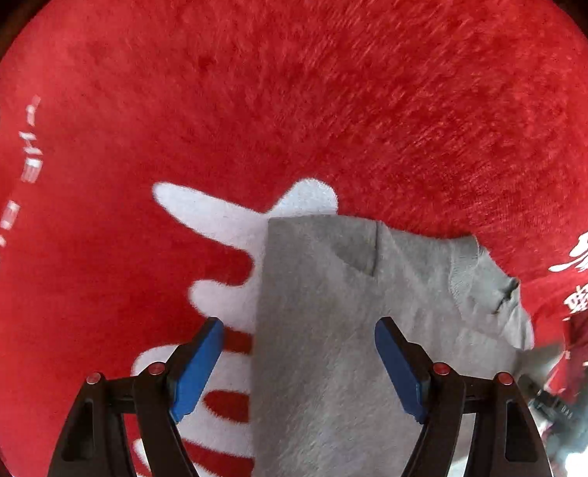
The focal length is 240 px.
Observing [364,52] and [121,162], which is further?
[121,162]

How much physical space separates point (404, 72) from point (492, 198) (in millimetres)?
125

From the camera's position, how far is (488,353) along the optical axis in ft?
0.53

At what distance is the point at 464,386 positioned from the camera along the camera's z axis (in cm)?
5.4

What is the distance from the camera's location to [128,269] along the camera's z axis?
0.399 feet

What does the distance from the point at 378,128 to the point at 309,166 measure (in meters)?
0.05

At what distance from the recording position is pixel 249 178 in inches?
5.74

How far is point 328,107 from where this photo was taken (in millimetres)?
110

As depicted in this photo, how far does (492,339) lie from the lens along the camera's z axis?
0.17 metres

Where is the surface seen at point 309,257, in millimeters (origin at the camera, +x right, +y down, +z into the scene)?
(10, 12, 145)

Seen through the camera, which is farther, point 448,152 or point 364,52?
point 448,152

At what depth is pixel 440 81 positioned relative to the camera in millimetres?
83

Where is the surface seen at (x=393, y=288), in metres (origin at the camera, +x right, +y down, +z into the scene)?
(0.069, 0.034, 0.154)

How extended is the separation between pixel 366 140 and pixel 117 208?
0.541 ft

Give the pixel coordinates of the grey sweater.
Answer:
(337,341)

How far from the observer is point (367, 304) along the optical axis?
144 mm

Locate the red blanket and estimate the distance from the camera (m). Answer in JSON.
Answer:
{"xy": [298, 108], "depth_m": 0.112}

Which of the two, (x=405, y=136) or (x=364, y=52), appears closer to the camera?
(x=364, y=52)

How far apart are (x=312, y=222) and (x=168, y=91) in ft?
0.40
